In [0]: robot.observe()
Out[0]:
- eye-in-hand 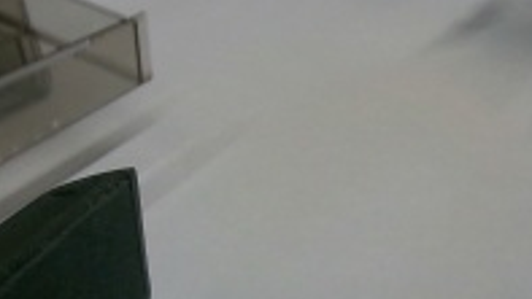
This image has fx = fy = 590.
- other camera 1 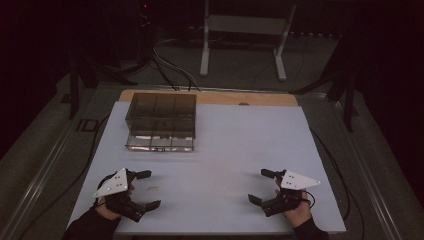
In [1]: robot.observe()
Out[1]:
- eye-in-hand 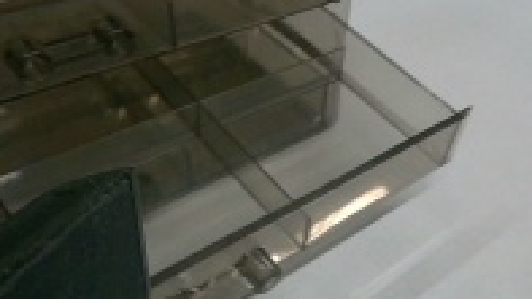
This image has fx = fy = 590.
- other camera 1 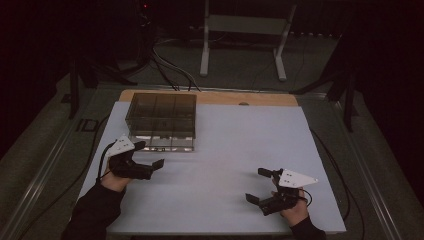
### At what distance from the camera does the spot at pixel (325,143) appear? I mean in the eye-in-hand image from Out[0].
0.277 m

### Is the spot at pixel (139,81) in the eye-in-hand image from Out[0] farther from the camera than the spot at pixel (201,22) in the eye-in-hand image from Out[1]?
yes

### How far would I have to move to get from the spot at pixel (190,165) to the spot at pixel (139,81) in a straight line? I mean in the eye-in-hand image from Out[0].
0.041 m

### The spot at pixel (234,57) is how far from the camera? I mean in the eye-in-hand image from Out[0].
0.348 m

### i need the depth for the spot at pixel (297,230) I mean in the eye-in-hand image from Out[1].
0.189 m

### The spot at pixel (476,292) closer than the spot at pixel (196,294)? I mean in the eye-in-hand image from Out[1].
no

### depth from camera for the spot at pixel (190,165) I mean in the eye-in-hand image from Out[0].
0.267 m

